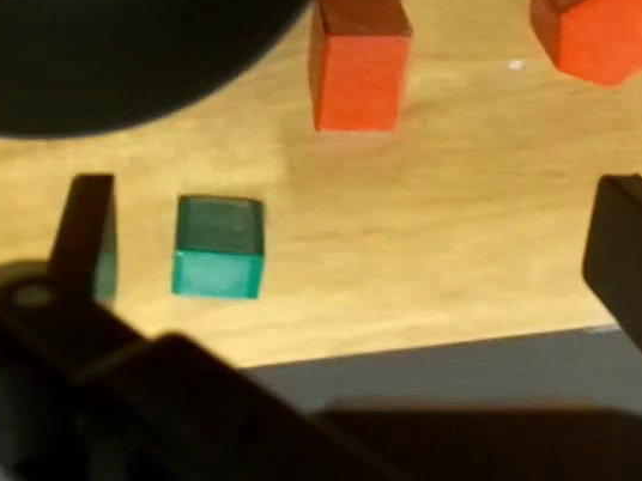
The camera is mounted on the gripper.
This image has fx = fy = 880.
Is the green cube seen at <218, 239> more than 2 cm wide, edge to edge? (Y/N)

Y

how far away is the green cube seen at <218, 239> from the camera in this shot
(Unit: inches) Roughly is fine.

approximately 13 in

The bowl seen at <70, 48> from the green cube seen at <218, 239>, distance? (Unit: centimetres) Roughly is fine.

approximately 10 cm

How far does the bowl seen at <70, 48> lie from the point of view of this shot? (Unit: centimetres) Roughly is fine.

approximately 26 cm

